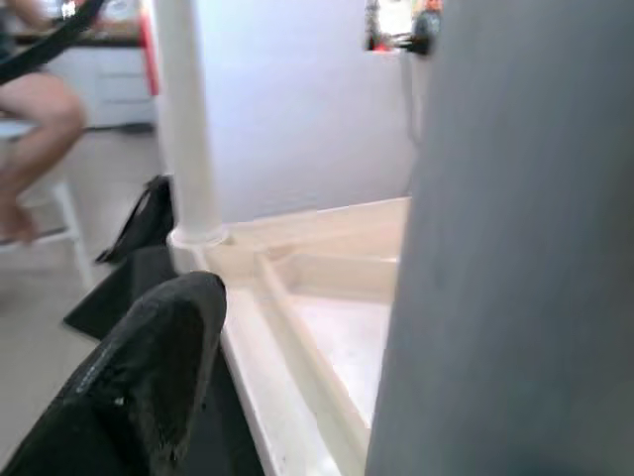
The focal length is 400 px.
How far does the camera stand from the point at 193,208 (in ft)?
1.215

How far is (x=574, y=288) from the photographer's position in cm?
3.9

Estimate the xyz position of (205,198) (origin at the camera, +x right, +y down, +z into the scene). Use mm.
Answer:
(-104, -32, 373)

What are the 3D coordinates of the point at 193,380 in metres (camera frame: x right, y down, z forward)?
(-0.023, 0.028, 0.075)

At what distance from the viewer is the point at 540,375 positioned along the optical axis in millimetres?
43

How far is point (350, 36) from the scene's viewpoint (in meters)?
0.884

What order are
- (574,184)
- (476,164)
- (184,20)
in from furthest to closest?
(184,20) → (476,164) → (574,184)

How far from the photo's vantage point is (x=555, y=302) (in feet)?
0.132

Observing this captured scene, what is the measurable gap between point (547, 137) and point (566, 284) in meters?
0.014

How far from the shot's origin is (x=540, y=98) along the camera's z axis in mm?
51

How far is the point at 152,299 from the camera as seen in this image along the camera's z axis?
0.241 ft

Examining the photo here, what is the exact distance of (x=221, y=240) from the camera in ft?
1.282

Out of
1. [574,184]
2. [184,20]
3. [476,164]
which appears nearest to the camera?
[574,184]

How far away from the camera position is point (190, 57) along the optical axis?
1.041ft

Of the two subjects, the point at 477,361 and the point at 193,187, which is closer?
the point at 477,361

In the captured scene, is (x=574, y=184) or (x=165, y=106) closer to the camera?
(x=574, y=184)

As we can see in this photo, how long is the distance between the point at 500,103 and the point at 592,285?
0.027m

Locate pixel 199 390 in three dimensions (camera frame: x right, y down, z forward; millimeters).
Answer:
(-24, 32, 81)

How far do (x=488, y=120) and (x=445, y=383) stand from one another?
0.108ft

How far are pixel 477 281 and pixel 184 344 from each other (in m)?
0.056

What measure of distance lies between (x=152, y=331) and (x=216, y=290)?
18 millimetres

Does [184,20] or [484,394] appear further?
[184,20]
